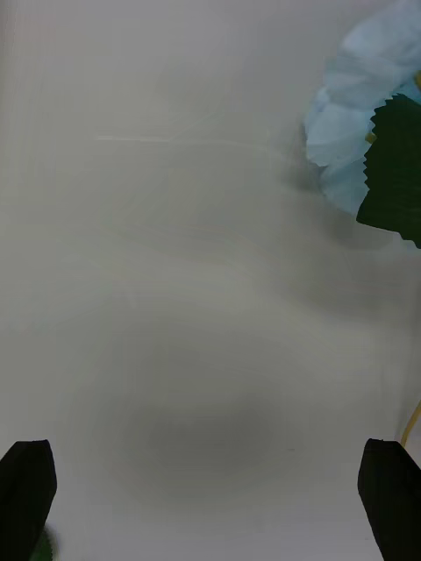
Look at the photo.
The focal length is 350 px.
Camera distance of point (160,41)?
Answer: It's about 6.3 inches away.
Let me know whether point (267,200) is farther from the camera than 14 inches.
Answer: No.
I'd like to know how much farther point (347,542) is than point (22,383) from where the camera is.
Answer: About 3.1 inches.
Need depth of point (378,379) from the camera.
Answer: 9.2 inches or so.
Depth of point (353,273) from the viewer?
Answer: Depth: 8.2 inches.
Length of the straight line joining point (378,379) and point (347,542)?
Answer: Straight line: 6.1 inches.
